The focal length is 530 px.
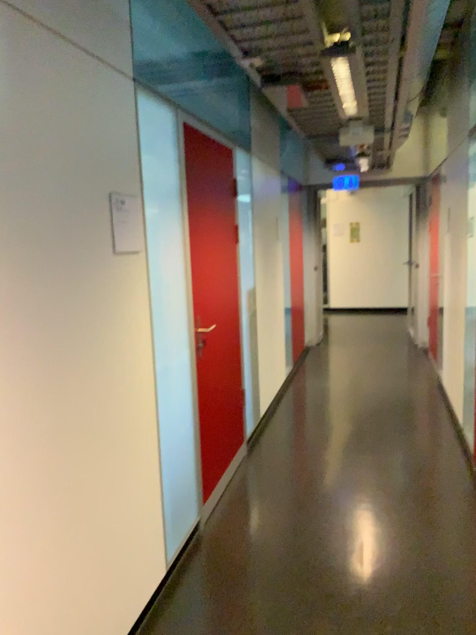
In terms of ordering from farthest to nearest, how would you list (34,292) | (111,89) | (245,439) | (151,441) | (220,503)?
(245,439) > (220,503) > (151,441) > (111,89) > (34,292)

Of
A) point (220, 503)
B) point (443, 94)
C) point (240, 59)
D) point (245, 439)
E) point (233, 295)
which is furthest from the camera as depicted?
point (443, 94)

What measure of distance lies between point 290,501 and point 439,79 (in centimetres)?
369

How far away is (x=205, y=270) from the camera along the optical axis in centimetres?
294

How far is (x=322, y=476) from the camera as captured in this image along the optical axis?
11.0 ft

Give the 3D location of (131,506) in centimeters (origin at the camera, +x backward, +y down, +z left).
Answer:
(-204, 75, 41)

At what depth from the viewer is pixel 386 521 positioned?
9.24 feet

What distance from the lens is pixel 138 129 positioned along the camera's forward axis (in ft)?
6.90

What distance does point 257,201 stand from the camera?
4.14m

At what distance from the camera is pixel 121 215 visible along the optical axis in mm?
1965

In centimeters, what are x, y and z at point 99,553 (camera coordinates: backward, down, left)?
(-180, 82, 47)

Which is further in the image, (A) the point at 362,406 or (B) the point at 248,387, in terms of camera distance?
(A) the point at 362,406

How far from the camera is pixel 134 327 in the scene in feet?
6.78

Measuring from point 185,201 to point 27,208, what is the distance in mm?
1296

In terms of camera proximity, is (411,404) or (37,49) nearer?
(37,49)

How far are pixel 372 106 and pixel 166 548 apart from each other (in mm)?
2772

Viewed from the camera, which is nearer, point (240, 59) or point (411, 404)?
point (240, 59)

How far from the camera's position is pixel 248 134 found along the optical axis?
3.92 metres

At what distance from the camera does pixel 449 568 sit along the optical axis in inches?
95.4

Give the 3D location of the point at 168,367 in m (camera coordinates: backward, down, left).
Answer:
(-2.45, 0.26, 0.31)

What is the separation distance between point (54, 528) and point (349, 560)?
4.95 ft

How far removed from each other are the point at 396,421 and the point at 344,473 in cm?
108

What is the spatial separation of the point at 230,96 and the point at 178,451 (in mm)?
2534
